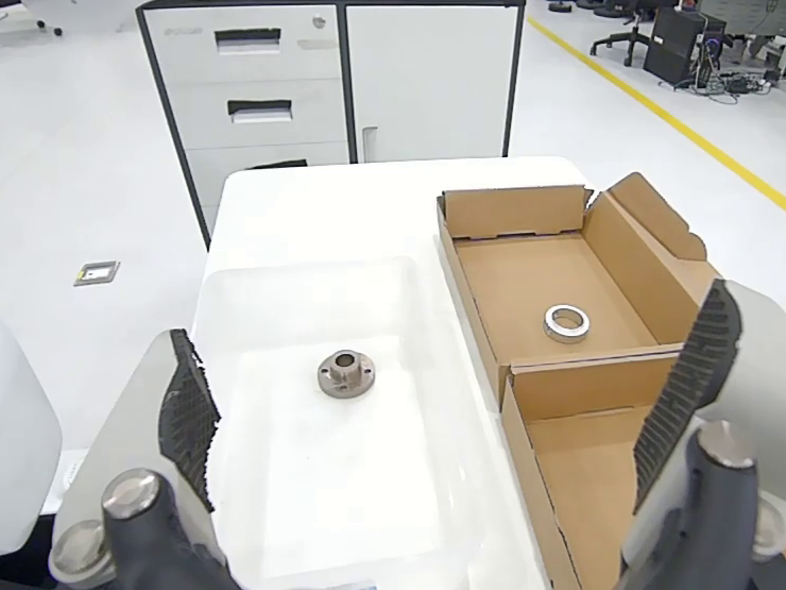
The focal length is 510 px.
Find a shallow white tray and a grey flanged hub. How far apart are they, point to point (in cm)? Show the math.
Shallow white tray: pixel (271, 290), depth ≈ 51.0 cm
Grey flanged hub: pixel (347, 372), depth ≈ 48.8 cm
Offset in the image plane ≈ 11.2 cm
Depth offset = 51.0 - 48.8 = 2.2 cm
Total distance = √(offset in the image plane² + depth offset²) = √(11.2² + 2.2²) = 11.4 cm
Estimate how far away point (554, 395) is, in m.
0.461
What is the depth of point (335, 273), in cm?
50.7
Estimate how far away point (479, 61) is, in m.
1.101
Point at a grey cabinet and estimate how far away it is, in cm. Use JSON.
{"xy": [335, 64], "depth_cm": 105.2}
